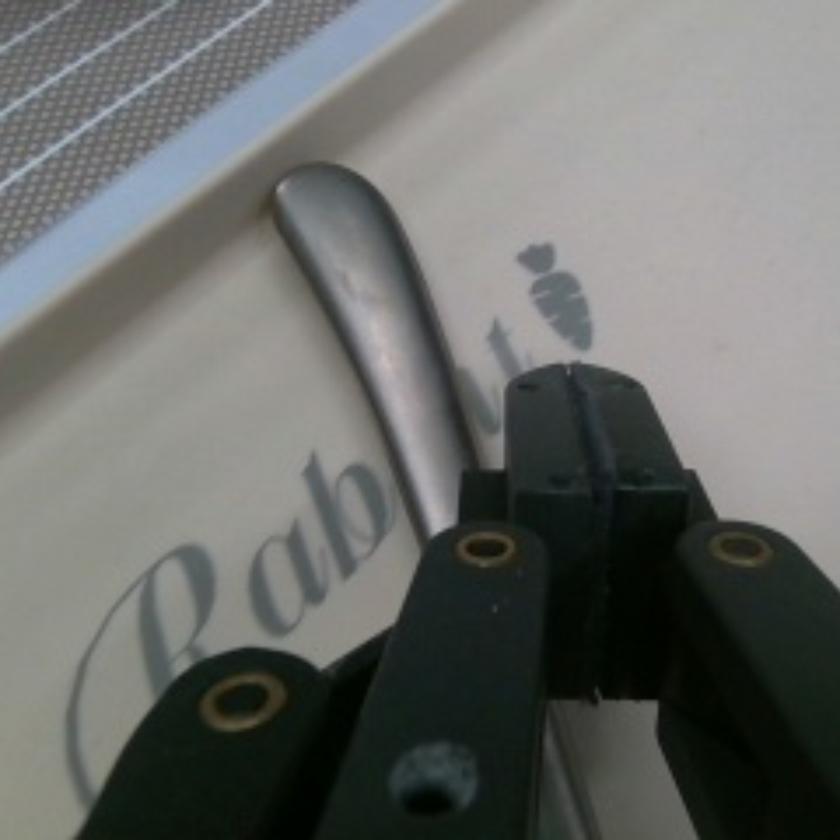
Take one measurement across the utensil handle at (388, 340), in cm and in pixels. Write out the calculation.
Real span ≈ 1.4 cm
Edge pixels: (352, 357), (435, 319)
Span in the image = √((435 − 352)² + (357 − 319)²) = 91 px
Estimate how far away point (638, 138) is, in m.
0.14
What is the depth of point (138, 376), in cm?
11.6
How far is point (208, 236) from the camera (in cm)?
12.0
